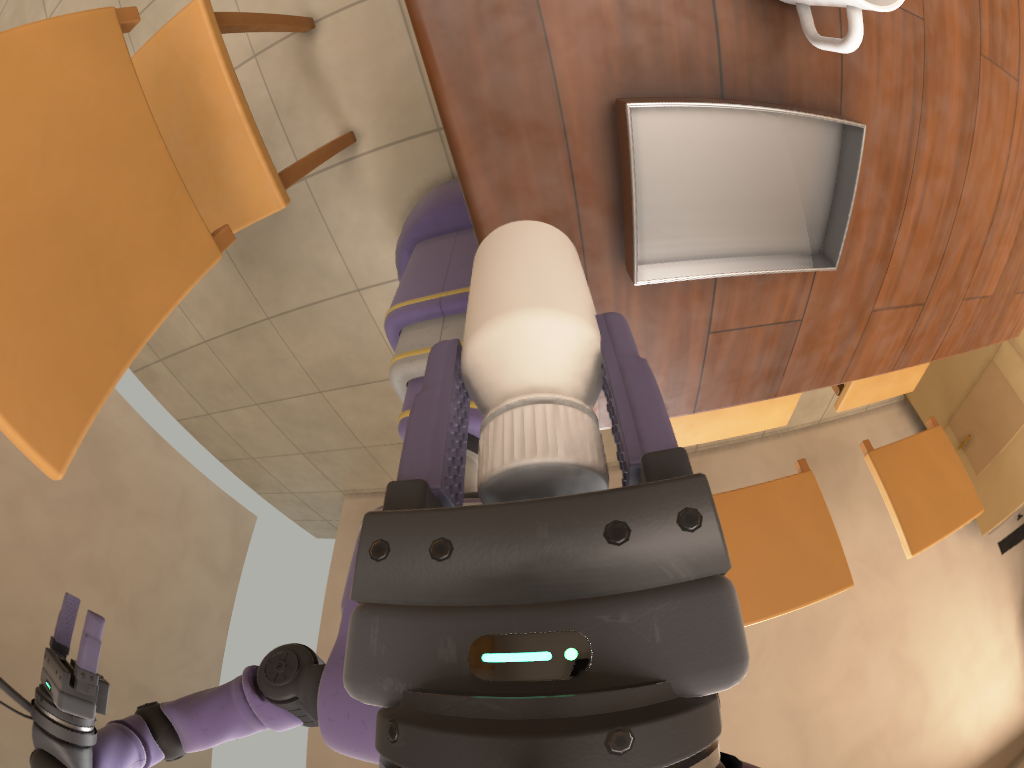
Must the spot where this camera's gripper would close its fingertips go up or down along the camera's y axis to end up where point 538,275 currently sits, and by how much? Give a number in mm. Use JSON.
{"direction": "up", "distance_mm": 20}

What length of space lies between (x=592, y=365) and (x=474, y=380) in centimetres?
3.3

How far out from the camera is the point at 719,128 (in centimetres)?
23.0

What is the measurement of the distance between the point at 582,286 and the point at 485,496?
2.95 inches

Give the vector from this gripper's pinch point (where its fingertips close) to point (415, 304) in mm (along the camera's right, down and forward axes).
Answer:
(-180, -131, 557)

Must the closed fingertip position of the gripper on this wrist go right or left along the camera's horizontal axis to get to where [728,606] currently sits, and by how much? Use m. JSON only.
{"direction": "right", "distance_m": 0.028}

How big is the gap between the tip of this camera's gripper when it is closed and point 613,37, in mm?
247

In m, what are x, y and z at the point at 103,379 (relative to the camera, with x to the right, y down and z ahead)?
(-0.387, -0.004, 0.229)

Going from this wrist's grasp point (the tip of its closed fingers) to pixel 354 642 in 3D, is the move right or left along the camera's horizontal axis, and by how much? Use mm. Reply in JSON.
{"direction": "left", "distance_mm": 33}

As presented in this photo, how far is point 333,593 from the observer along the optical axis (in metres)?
1.792

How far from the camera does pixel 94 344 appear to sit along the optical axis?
0.719 ft

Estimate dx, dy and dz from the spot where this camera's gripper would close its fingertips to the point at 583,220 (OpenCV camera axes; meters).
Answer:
(0.054, -0.123, 0.175)

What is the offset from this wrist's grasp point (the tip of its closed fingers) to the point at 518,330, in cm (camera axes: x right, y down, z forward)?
(-0.4, -0.1, -2.7)

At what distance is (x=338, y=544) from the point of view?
200.6cm

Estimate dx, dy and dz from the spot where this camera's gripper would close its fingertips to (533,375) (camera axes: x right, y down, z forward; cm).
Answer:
(0.0, 1.1, -3.1)

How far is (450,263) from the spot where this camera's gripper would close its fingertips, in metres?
0.694

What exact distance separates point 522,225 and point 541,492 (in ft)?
0.339

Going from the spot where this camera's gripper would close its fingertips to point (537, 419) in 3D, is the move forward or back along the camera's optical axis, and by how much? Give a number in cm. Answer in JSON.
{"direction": "back", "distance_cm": 4.2}

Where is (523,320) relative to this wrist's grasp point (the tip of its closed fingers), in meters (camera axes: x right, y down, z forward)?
(-0.003, -0.004, -0.026)

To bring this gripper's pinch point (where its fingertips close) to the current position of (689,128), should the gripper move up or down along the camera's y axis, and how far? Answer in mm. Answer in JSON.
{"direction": "up", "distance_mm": 181}
